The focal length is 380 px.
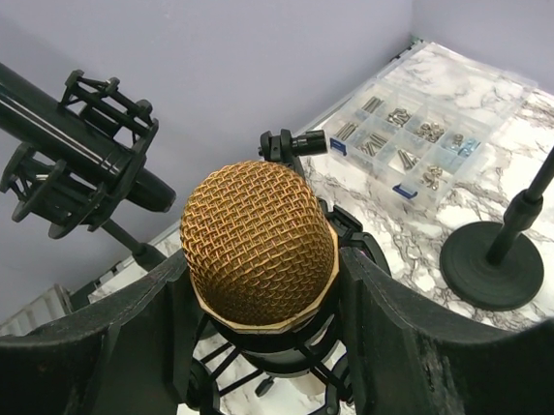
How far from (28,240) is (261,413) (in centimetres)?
36.0

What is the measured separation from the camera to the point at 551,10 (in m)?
0.485

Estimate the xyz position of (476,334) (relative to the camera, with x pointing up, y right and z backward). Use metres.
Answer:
(-0.021, 0.033, -0.062)

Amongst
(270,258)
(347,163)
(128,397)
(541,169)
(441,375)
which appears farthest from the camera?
(347,163)

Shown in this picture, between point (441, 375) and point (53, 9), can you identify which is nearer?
point (441, 375)

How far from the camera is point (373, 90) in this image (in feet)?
2.051

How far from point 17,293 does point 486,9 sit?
79.7cm

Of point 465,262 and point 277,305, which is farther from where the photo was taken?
point 465,262

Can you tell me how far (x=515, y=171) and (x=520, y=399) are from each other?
0.550 metres

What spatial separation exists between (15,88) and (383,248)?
1.341ft

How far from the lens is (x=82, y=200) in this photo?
208 millimetres

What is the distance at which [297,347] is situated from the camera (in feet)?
0.434

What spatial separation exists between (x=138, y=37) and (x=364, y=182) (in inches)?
13.36

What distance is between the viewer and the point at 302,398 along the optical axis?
41.7 centimetres

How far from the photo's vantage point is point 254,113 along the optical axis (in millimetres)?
583

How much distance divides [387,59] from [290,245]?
0.696 m

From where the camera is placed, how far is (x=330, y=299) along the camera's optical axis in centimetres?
12.9

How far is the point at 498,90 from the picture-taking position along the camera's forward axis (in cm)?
57.5

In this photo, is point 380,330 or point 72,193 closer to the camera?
point 380,330

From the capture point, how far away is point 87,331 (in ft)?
0.237

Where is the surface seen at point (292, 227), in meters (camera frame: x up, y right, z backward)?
(-0.006, 0.005, -0.114)

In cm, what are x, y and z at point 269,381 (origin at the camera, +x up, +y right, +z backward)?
(-19.5, -0.8, -42.5)

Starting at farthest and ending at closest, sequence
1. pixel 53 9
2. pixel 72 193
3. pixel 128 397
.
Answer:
pixel 53 9
pixel 72 193
pixel 128 397
